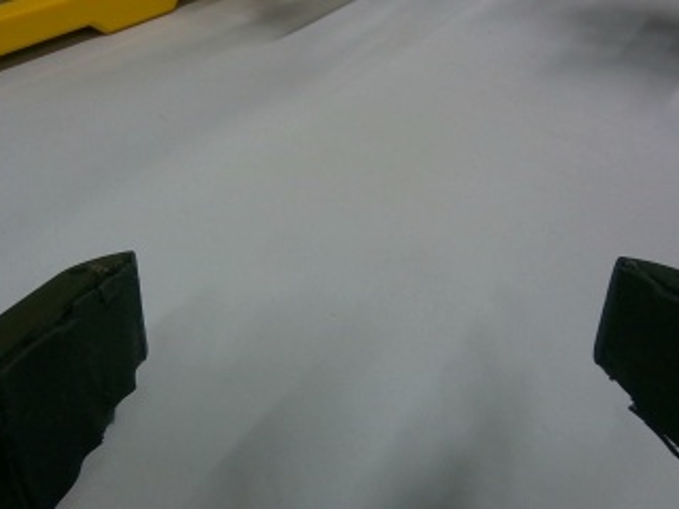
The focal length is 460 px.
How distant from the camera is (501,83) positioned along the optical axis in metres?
0.265

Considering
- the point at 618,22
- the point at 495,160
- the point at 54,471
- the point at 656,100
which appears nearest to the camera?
the point at 54,471

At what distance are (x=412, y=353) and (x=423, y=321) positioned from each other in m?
0.013

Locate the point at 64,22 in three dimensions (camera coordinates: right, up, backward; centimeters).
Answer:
(-14.7, 12.4, -24.1)

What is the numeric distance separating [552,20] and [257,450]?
0.354 m

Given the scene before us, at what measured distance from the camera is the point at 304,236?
17.3 centimetres

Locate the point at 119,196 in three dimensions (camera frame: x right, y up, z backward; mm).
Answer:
(-86, 23, -178)

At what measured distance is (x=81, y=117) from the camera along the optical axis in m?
0.209

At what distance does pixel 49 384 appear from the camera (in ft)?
0.205

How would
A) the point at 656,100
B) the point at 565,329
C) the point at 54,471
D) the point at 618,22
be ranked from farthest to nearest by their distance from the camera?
the point at 618,22 → the point at 656,100 → the point at 565,329 → the point at 54,471

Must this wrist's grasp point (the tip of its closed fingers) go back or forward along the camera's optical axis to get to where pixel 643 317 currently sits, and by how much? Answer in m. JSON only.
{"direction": "back", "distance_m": 0.034}

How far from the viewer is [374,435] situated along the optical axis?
0.126 meters

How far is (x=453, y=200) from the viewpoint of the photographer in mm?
194

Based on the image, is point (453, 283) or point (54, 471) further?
point (453, 283)

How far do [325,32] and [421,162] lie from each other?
0.135 metres

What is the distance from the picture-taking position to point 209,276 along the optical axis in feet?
0.512

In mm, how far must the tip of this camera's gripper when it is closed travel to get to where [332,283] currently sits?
47

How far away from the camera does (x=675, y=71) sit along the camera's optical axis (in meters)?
0.297

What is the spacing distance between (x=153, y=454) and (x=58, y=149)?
0.468 feet

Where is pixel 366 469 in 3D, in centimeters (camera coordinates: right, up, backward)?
(0.7, -5.6, -12.0)

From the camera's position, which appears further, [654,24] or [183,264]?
[654,24]

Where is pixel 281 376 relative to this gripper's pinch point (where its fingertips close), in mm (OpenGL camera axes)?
(-24, -28, -21)

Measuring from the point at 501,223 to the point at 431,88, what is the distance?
105mm

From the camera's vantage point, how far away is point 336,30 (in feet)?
0.960

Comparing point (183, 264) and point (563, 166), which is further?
point (563, 166)

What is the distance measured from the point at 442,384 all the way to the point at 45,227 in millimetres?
148

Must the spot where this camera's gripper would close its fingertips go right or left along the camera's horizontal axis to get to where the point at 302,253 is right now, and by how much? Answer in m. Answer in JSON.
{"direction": "left", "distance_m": 0.020}
